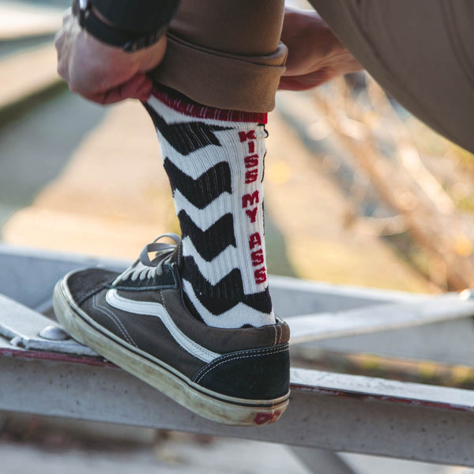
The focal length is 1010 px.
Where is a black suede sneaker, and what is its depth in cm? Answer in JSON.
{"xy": [177, 340], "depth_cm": 102.9}
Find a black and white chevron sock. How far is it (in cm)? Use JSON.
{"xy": [216, 205], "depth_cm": 99.2}
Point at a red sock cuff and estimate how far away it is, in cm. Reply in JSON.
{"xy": [203, 109], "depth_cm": 96.7}
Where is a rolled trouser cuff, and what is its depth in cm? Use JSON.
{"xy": [221, 76], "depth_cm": 94.8}
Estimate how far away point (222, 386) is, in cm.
100.0
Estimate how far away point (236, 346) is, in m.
1.003
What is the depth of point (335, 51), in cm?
117.1
